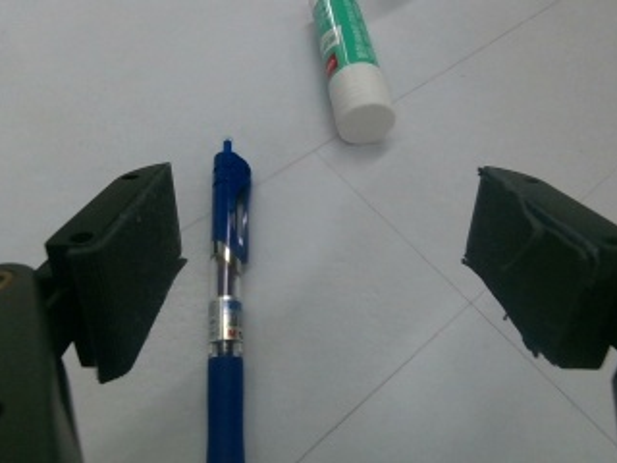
> Which of point (542, 406) and point (577, 56) is at the greater distance from the camera?
That would be point (577, 56).
> Is point (421, 228) out past 300 millimetres from the camera? True or false?
False
> Point (126, 232) vs point (153, 369): is the first one nearer the camera? True or false?
True
> Let me know the depth of point (294, 369). No need to be exact.
About 143 millimetres.
> Could you estimate how far point (509, 382) is from the camera? No need to be exact.
Point (509, 382) sits about 144 millimetres away.
> I'm wondering how far point (577, 56) is from point (153, 369). No need to be exact.
Roughly 262 millimetres in a straight line.
> how far between point (542, 406) and point (126, 232)
No need to be exact.
About 141 millimetres.
